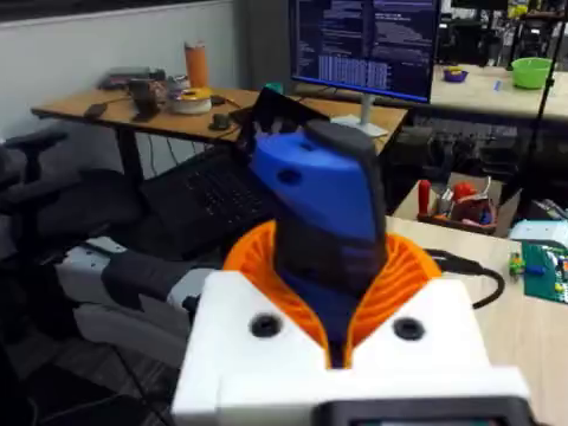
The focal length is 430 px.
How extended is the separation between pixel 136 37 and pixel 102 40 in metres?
0.273

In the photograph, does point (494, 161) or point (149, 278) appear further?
point (494, 161)

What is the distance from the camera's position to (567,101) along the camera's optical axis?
2.065 meters

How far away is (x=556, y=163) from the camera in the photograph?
90.67 inches

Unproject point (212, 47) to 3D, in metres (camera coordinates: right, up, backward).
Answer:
(-0.553, 1.293, -3.429)

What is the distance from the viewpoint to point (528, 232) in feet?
2.872

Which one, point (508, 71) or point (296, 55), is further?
point (508, 71)

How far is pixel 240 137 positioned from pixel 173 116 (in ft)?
2.957

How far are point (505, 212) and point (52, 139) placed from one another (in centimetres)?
197.1

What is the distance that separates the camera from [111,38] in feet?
8.407

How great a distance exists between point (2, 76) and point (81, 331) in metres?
1.992

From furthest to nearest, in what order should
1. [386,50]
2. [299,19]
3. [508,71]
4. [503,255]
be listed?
[508,71]
[299,19]
[386,50]
[503,255]

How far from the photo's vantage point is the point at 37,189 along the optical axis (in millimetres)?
1563

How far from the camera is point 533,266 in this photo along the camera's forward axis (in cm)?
74.3

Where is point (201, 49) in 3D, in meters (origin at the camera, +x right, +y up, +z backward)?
(-0.395, 0.798, -2.135)

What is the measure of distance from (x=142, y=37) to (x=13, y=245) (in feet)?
4.753

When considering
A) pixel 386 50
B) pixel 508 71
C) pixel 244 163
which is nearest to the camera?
pixel 244 163

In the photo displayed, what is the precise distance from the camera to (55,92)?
90.29 inches

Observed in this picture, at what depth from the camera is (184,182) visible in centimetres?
112.3

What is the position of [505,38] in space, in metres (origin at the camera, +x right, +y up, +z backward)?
(2.444, 1.930, -4.541)

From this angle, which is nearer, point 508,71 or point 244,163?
point 244,163

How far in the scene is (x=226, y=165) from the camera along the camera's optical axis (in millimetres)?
1193

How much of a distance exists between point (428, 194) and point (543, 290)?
437mm
